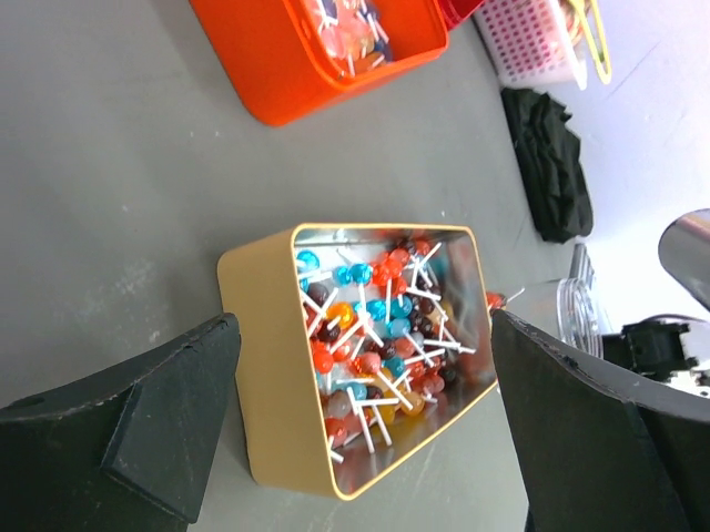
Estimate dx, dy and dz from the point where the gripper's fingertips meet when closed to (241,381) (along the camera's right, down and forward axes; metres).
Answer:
(-0.054, 0.032, 0.044)

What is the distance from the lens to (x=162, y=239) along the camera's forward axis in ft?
0.604

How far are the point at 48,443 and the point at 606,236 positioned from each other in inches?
39.78

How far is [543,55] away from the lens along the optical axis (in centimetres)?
58.0

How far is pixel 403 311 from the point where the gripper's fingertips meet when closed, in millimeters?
153

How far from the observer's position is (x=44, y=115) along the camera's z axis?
15.6 centimetres

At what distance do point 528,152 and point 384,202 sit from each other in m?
0.400

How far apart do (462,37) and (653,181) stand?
1.684ft

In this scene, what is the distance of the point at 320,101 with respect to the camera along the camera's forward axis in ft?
0.744

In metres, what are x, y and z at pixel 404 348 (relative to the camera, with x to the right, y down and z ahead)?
(0.029, 0.054, 0.289)

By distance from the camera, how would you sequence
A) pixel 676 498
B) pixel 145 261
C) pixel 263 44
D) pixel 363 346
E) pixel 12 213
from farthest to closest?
pixel 363 346, pixel 263 44, pixel 145 261, pixel 12 213, pixel 676 498

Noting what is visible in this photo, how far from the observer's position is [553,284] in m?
0.369

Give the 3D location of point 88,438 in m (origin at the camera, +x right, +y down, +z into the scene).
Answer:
(-0.044, 0.028, 0.070)

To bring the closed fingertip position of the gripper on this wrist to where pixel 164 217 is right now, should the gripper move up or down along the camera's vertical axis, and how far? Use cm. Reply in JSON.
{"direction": "up", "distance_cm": 4.0}

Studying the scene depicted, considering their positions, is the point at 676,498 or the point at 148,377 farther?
the point at 148,377

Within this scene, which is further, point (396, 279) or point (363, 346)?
point (396, 279)

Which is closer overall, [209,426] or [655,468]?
[655,468]

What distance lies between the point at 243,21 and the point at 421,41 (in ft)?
0.601

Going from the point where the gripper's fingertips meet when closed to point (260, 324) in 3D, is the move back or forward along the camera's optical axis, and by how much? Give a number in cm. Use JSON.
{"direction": "forward", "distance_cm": 3.5}

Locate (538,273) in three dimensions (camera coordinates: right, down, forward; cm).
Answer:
(25.8, 0.9, 62.7)

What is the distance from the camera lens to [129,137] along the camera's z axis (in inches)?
7.09

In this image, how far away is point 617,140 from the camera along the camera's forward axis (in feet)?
2.625

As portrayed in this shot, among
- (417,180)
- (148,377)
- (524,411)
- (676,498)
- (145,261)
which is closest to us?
(676,498)

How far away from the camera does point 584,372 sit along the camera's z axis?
9.0 cm

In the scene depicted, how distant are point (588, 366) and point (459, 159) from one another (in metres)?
0.403

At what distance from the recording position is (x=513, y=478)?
42.6cm

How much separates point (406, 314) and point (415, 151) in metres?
0.162
